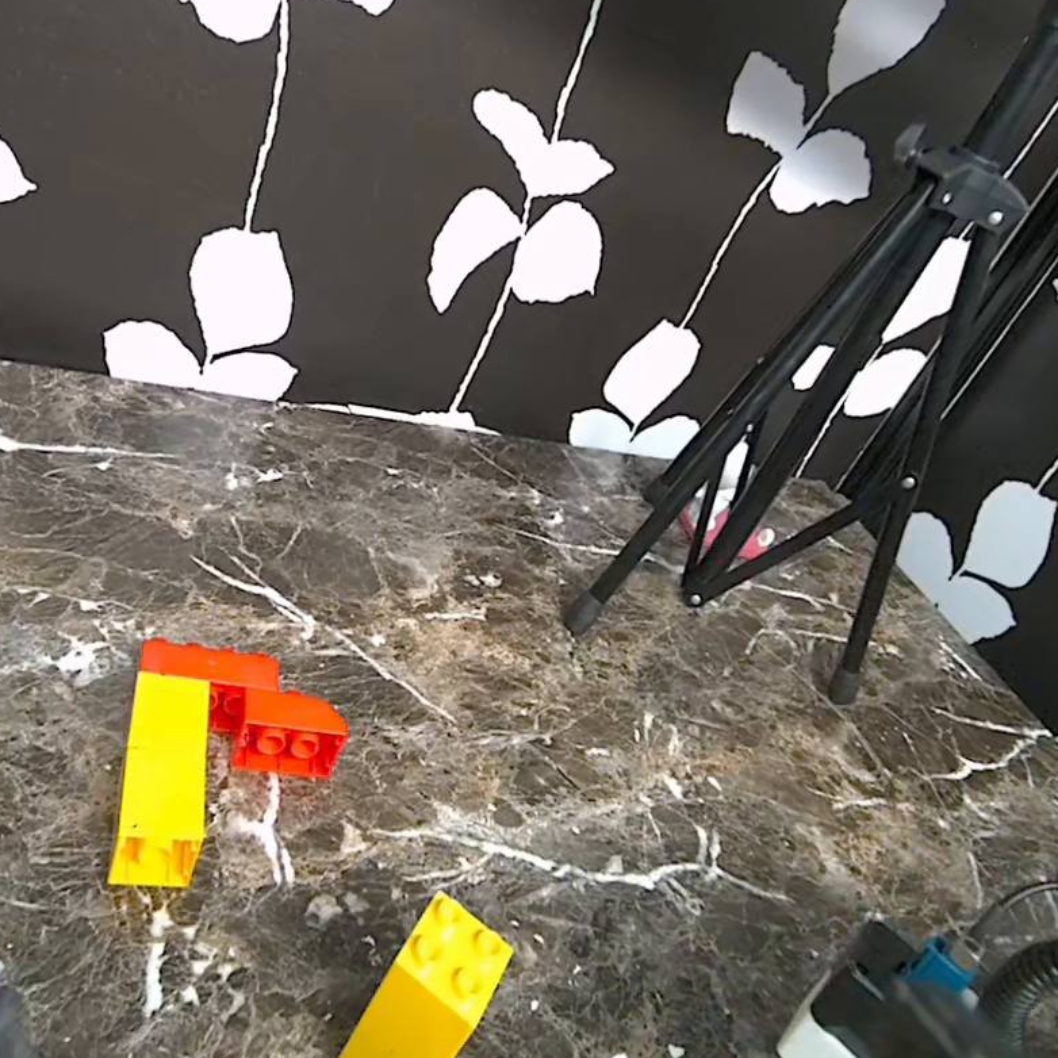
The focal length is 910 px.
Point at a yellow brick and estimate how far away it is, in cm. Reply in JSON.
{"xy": [434, 992], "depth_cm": 29.1}
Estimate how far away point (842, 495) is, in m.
0.954
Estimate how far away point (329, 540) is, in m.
0.569
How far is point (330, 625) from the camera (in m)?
0.515
